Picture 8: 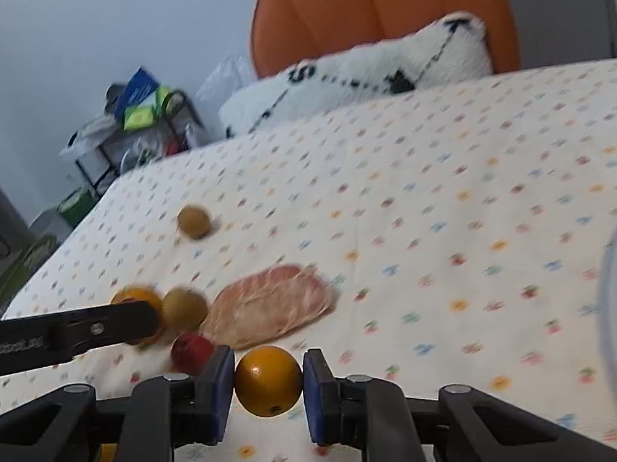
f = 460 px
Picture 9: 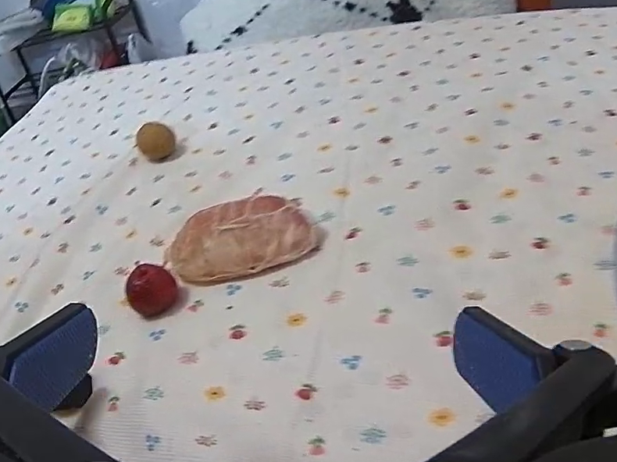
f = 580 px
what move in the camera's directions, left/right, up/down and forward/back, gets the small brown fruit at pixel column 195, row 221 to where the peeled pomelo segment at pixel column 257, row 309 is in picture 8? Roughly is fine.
right 52mm, down 54mm, back 107mm

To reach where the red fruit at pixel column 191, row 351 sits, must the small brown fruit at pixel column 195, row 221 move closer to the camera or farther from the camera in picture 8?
closer

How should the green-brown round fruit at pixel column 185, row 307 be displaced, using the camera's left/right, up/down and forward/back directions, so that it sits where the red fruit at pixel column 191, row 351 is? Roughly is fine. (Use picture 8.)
right 9mm, down 20mm, back 29mm

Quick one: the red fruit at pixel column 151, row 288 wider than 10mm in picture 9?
yes

